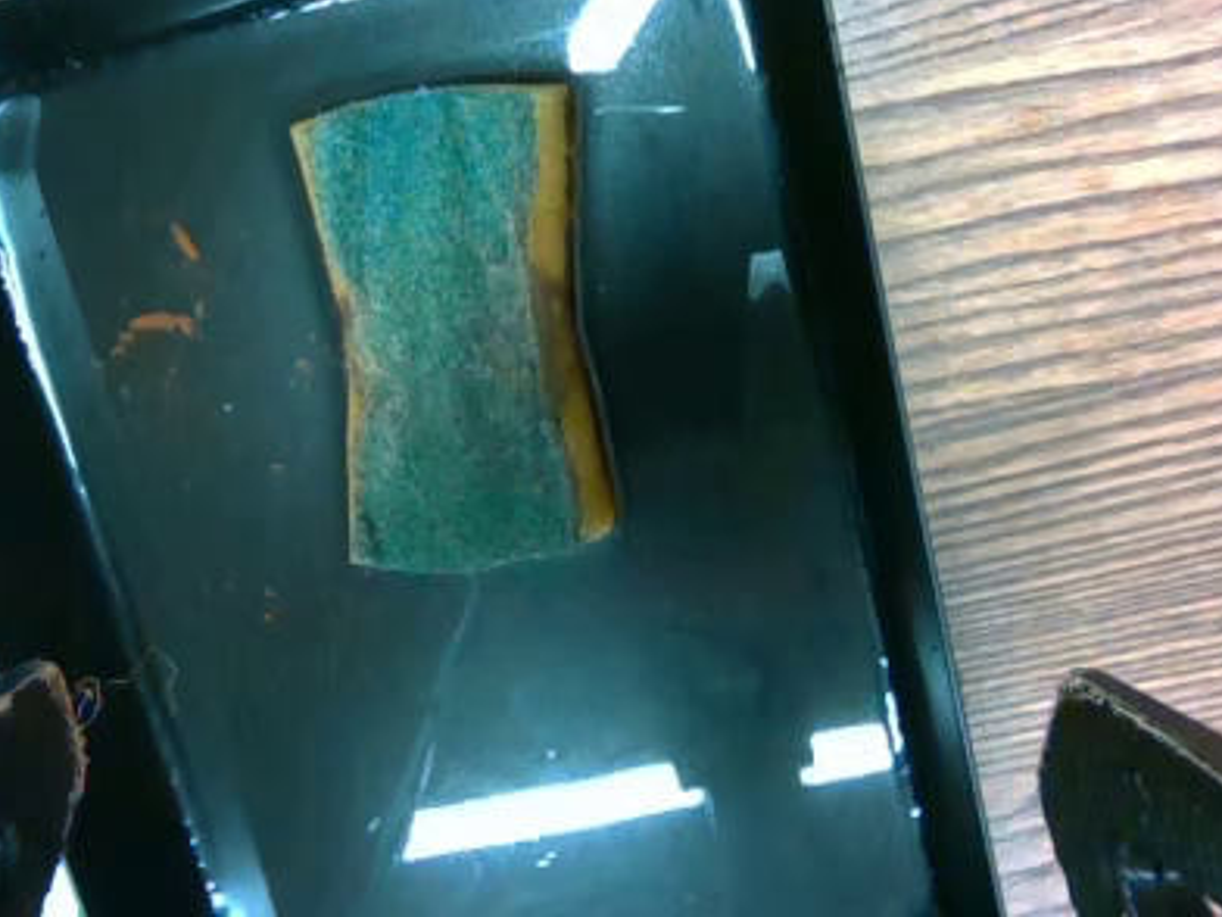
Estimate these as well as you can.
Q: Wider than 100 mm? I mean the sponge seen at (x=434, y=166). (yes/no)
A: No
